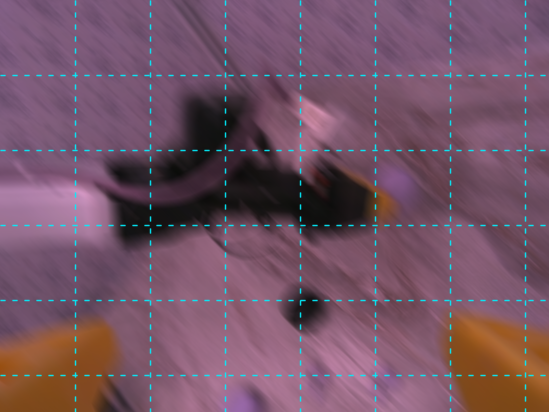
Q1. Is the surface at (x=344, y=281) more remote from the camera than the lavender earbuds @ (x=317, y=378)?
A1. Yes.

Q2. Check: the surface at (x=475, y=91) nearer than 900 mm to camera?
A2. Yes.

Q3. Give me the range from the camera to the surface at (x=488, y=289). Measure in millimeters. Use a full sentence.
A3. From the lens, the surface at (x=488, y=289) is about 330 mm away.

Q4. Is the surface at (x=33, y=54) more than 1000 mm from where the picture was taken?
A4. No.

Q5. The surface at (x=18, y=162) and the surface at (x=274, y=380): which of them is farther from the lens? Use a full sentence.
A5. Seen from the camera, of the surface at (x=18, y=162) and the surface at (x=274, y=380) the further one is the surface at (x=18, y=162).

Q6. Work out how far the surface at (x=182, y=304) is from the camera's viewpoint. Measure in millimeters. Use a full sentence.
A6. Seen from the camera, the surface at (x=182, y=304) lies at a depth of 569 mm.

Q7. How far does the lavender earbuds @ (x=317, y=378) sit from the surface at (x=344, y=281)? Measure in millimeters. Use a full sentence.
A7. distance from the surface at (x=344, y=281) to the lavender earbuds @ (x=317, y=378) is roughly 119 mm

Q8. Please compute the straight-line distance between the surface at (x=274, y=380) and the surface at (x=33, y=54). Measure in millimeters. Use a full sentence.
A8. In the real scene, the surface at (x=274, y=380) and the surface at (x=33, y=54) are separated by 692 mm, point to point.

